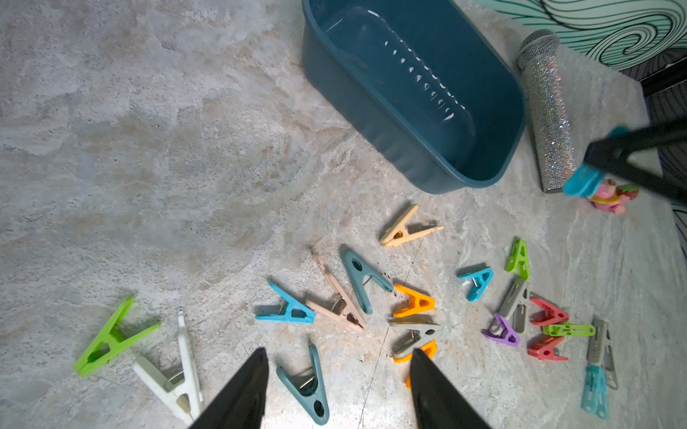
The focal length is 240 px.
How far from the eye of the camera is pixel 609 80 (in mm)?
475

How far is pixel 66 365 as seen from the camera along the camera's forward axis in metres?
0.158

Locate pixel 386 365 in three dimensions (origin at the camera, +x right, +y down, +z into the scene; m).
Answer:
(0.045, 0.131, 0.229)

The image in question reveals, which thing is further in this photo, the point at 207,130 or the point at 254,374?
the point at 207,130

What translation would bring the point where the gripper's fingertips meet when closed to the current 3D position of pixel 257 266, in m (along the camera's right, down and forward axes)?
(-0.071, -0.011, 0.112)

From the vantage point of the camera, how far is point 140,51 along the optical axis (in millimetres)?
208

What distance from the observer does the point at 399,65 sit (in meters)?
0.298

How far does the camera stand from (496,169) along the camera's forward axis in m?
0.237

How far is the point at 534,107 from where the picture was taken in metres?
0.362

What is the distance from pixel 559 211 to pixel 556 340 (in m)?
0.171

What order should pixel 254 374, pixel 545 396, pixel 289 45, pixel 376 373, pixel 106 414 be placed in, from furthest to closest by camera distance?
pixel 545 396, pixel 289 45, pixel 376 373, pixel 106 414, pixel 254 374

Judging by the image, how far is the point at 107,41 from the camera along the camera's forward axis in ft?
0.660

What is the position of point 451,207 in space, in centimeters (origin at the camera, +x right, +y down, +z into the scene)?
(13.5, -1.1, 28.9)

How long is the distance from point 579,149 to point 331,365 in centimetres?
50.3

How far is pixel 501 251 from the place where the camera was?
0.303 metres

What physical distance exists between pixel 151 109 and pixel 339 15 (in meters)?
0.215

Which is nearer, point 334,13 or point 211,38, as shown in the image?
point 211,38

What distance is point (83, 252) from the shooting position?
0.562 ft

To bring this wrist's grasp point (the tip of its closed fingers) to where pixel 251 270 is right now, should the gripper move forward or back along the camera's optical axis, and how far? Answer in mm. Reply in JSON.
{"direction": "forward", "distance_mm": 110}

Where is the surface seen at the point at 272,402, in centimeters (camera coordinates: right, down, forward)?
(-5.4, 13.9, 19.3)

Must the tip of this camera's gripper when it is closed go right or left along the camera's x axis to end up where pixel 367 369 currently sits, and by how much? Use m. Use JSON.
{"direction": "right", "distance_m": 0.026}

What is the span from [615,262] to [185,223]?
0.586 metres

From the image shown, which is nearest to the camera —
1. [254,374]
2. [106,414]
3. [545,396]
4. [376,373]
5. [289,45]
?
[254,374]

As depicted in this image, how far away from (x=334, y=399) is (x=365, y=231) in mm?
143

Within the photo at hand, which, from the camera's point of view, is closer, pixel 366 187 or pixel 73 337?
pixel 73 337

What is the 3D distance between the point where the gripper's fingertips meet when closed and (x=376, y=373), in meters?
0.158

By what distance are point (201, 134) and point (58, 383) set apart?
0.619 ft
